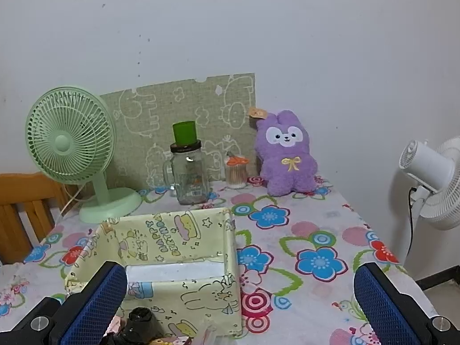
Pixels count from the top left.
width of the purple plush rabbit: 12 cm
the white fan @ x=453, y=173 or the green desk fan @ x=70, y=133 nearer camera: The green desk fan
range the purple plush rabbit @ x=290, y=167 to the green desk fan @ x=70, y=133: 49 cm
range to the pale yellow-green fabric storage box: 27 cm
